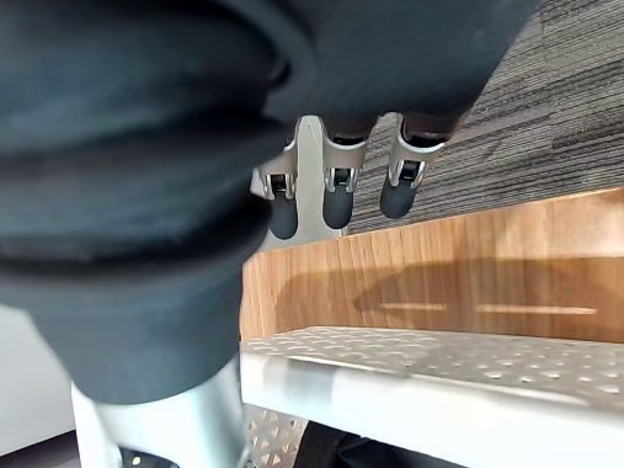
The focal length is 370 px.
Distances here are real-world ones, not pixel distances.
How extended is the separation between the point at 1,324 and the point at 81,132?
0.348 metres

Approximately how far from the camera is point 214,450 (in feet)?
0.235

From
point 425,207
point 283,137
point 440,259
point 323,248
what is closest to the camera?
point 283,137

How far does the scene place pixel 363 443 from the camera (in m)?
0.165

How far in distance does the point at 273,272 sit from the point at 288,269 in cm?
1.9

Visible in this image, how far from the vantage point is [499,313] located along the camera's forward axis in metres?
0.210

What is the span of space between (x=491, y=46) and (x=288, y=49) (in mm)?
38

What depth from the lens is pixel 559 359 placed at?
0.129m

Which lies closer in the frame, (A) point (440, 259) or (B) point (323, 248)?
(A) point (440, 259)

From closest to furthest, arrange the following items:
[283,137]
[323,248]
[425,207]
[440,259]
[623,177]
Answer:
[283,137]
[440,259]
[323,248]
[623,177]
[425,207]

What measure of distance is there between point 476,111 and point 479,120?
14 millimetres

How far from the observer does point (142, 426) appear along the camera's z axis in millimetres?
67

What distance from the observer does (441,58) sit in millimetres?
63

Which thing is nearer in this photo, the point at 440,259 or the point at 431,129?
the point at 431,129

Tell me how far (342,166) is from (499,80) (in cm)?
52.6

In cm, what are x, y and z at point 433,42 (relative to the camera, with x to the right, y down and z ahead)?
(1.9, -2.9, 5.9)

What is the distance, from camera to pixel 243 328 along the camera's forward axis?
14.36 inches

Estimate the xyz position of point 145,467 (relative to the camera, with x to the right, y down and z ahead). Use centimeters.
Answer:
(-3.2, 4.5, 7.0)

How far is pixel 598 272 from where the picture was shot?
0.586 feet

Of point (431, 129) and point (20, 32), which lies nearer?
point (20, 32)

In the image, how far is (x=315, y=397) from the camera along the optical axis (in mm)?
131

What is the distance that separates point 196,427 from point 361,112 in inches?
2.77

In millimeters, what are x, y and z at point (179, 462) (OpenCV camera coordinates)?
(-26, 44, 70)
